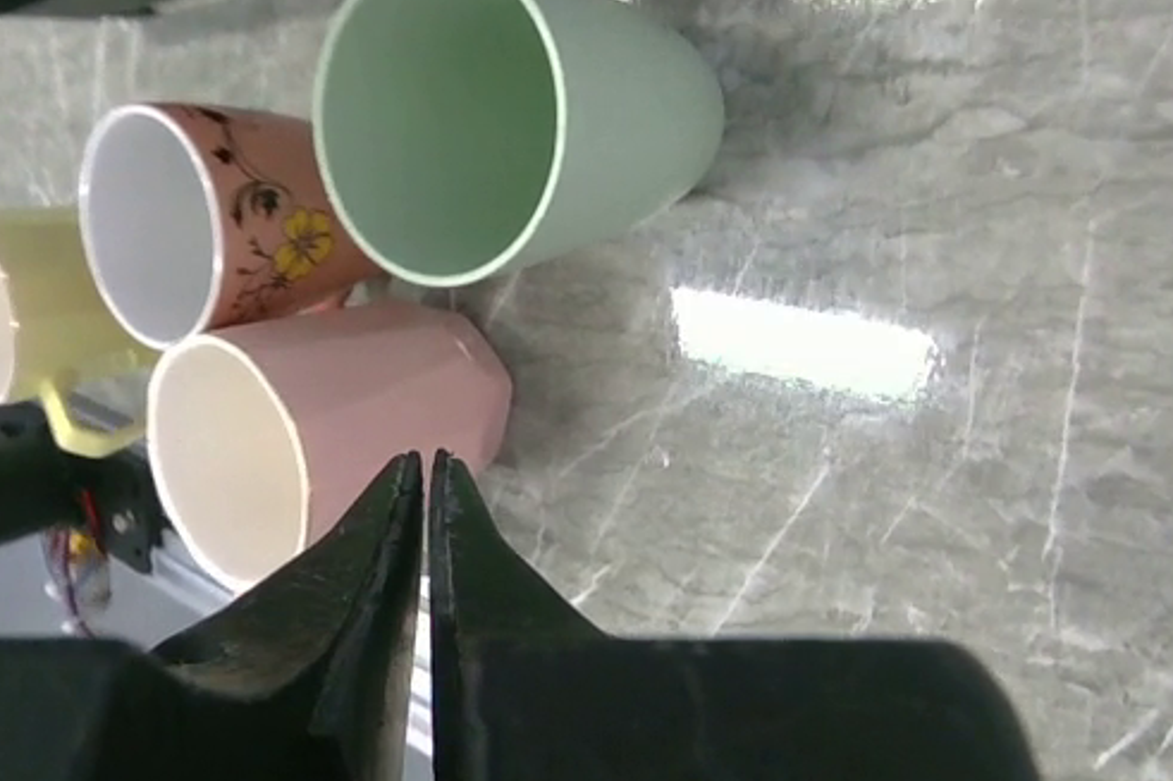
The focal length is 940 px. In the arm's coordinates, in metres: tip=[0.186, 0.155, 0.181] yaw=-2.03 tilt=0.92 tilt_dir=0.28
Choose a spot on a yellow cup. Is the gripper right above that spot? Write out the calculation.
Yellow cup: at (22, 326)
Going straight down, the gripper lands at: (835, 316)
Offset right in the picture ≈ -0.272 m
Offset up in the picture ≈ -0.023 m
Picture right, in the arm's axes = (cos(yaw), sin(yaw)) = (cos(-2.03), sin(-2.03)) = (-0.443, -0.896)
Picture up, in the arm's axes = (-sin(yaw), cos(yaw)) = (0.896, -0.443)
Move = offset right · picture right + offset up · picture up = -0.272 · (-0.443, -0.896) + (-0.023) · (0.896, -0.443) = (0.100, 0.254) m
New position = tip + move = (0.186, 0.155) + (0.100, 0.254) = (0.286, 0.409) m
Length of the move = √(0.100² + 0.254²) = 0.273 m
Lined up (within 0.02 m)? 0.273 ≥ 0.02, so no
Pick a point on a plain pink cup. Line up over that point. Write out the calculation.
Plain pink cup: at (373, 380)
Going straight down, the gripper lands at: (835, 316)
Offset right in the picture ≈ -0.110 m
Offset up in the picture ≈ -0.023 m
Picture right, in the arm's axes = (cos(yaw), sin(yaw)) = (cos(-2.03), sin(-2.03)) = (-0.443, -0.896)
Picture up, in the arm's axes = (-sin(yaw), cos(yaw)) = (0.896, -0.443)
Move = offset right · picture right + offset up · picture up = -0.110 · (-0.443, -0.896) + (-0.023) · (0.896, -0.443) = (0.028, 0.109) m
New position = tip + move = (0.186, 0.155) + (0.028, 0.109) = (0.214, 0.264) m
Length of the move = √(0.028² + 0.109²) = 0.113 m
Lined up to begin with (within 0.02 m)? 0.113 ≥ 0.02, so no
